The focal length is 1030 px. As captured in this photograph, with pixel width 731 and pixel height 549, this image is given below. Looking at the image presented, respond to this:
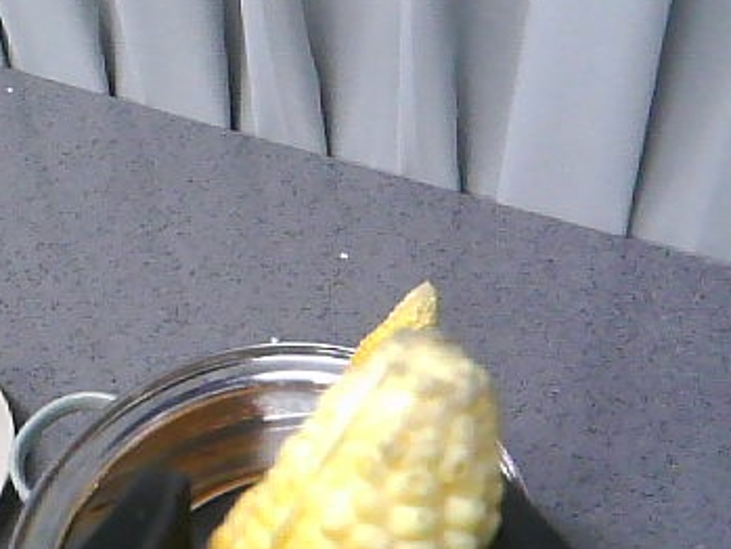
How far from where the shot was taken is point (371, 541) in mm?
96

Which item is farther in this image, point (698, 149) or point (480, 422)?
point (698, 149)

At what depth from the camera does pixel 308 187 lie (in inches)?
32.72

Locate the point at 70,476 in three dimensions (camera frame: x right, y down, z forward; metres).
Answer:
(-0.140, 0.096, 0.482)

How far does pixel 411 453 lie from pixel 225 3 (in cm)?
76.7

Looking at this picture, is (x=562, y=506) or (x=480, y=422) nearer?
(x=480, y=422)

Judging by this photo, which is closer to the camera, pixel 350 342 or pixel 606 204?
pixel 350 342

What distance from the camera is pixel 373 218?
0.80 meters

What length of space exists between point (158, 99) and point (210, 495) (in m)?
0.47

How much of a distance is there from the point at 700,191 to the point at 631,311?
95 mm

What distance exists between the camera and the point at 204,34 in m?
0.83

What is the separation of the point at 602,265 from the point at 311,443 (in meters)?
0.68

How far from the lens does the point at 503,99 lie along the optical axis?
0.75m

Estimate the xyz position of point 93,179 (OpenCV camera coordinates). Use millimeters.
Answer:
(-226, -79, 850)

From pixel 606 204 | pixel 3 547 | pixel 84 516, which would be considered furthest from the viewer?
pixel 606 204

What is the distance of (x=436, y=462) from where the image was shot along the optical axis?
9.9 centimetres

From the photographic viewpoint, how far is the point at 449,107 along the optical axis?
0.77m

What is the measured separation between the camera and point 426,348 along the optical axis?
105 millimetres

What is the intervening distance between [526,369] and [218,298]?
22.5cm

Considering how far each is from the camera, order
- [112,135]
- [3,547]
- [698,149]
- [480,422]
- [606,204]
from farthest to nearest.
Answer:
[112,135], [606,204], [698,149], [3,547], [480,422]

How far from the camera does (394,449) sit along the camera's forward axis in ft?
0.32

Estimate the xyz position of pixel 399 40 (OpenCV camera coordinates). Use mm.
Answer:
(24, -170, 757)
